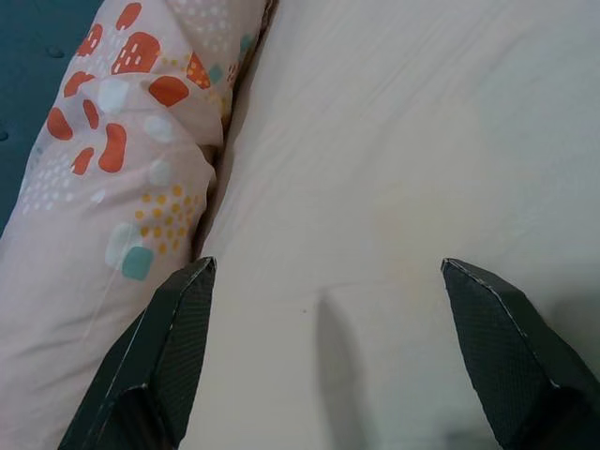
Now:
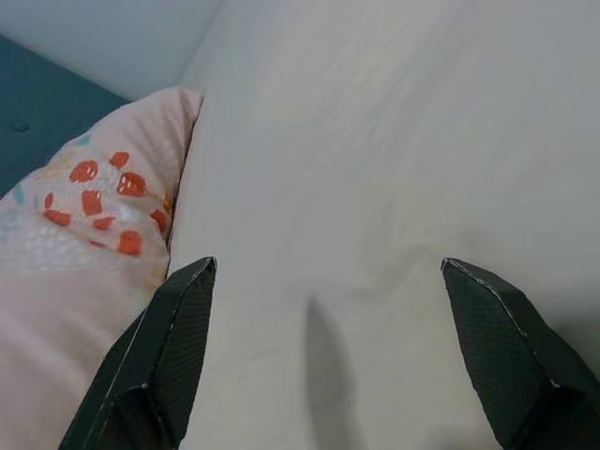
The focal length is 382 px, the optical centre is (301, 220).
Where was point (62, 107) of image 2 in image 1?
hidden
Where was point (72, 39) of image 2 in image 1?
out of view
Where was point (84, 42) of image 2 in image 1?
out of view
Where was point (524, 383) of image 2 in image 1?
on the gripper
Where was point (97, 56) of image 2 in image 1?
out of view
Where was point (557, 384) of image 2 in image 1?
on the gripper
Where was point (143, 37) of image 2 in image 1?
out of view
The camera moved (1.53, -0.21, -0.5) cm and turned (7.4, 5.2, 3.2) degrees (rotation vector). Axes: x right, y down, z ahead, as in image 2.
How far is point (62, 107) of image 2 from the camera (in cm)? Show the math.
Match in image 1: hidden, so can't triangulate
Estimated depth ≈ 92.1 cm
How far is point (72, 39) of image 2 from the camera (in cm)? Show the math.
Match in image 1: out of view, so can't triangulate
Estimated depth ≈ 89.2 cm
